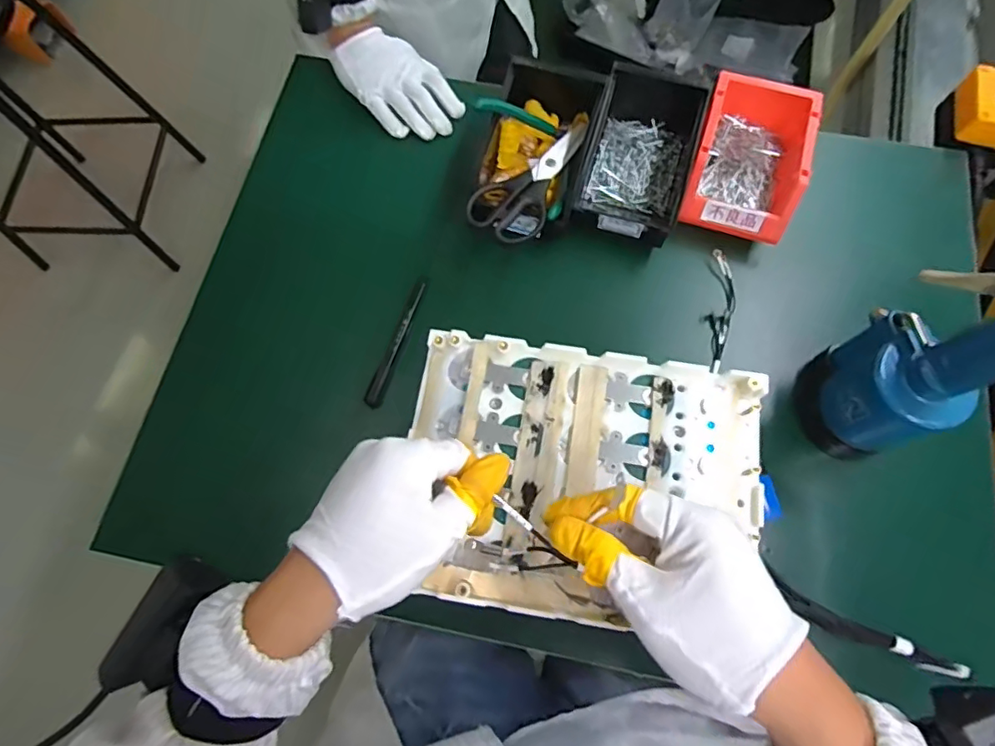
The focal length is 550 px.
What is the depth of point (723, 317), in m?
0.554
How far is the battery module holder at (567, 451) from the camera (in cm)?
36.1
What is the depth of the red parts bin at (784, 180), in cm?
57.5
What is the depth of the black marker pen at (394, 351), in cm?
54.7
